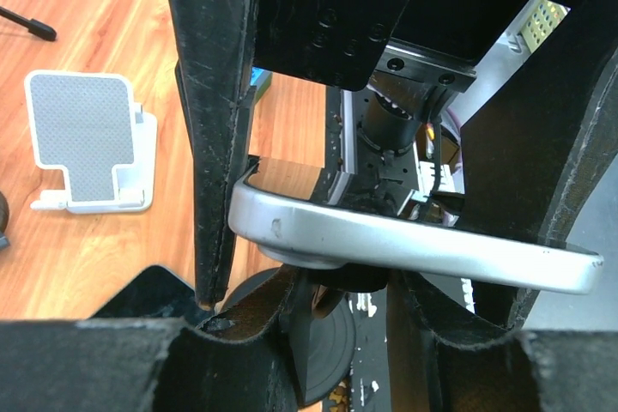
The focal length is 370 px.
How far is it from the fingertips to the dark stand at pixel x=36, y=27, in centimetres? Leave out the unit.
44.7
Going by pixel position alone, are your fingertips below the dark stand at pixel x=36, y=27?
yes
